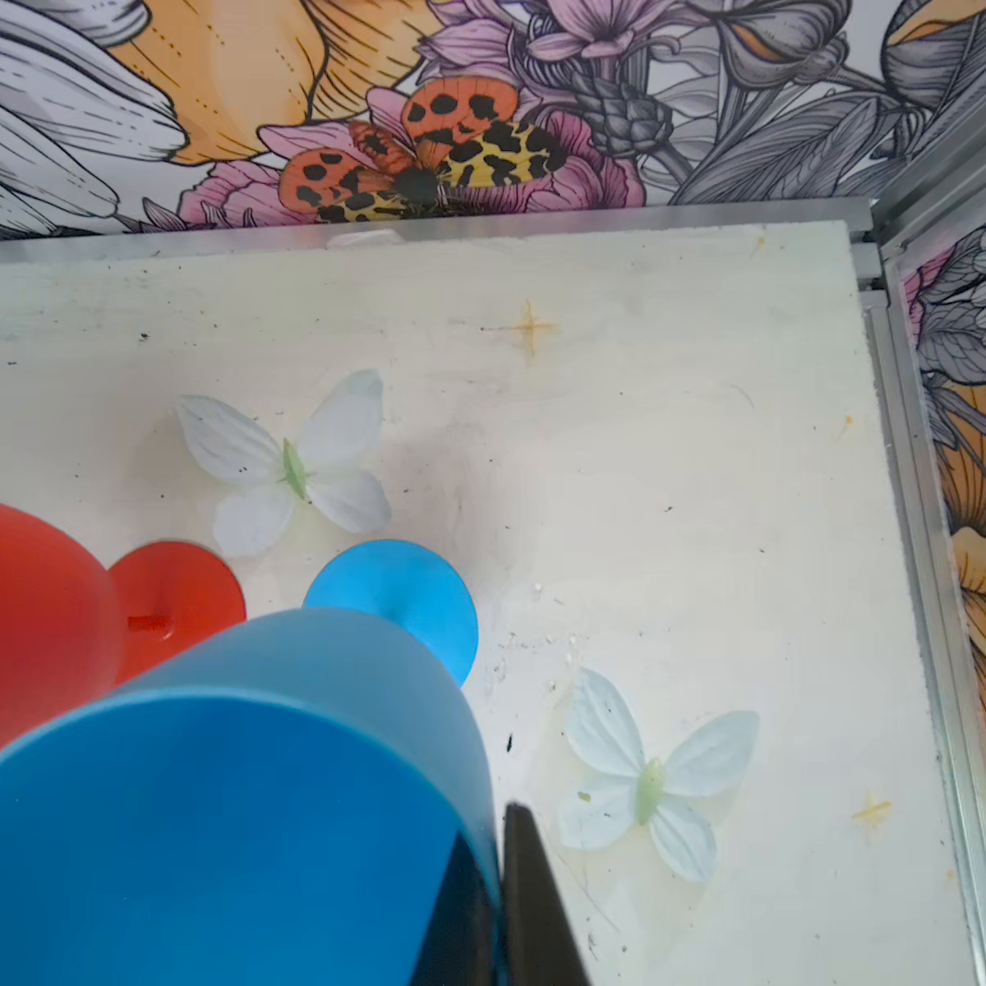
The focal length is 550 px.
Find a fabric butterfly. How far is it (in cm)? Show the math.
Position in the image: (465, 145)
Opposite edges: (286, 206), (513, 119)
Apparent span = √((513 − 286)² + (206 − 119)²) = 243 px
Actual span ≈ 13.0 cm
Distance = focal length × actual span / apparent span = 550 × 13.0 / 243 = 29.4 cm
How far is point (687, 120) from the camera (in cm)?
28.2
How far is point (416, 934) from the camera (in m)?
0.117
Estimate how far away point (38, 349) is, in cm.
27.8
